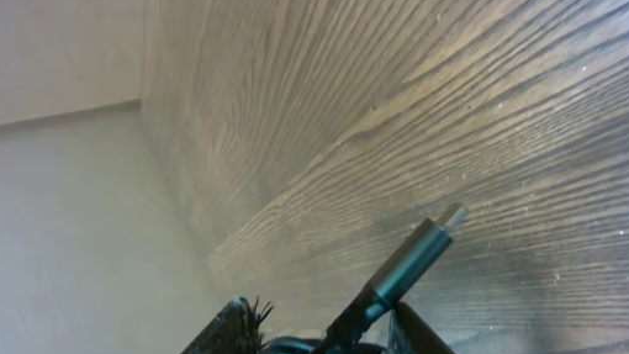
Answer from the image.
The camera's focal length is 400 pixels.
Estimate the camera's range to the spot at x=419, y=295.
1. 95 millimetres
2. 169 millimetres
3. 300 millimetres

3.

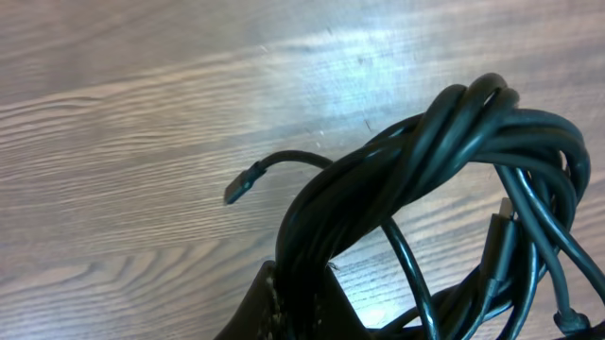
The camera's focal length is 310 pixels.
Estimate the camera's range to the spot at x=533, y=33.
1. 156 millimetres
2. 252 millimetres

2.

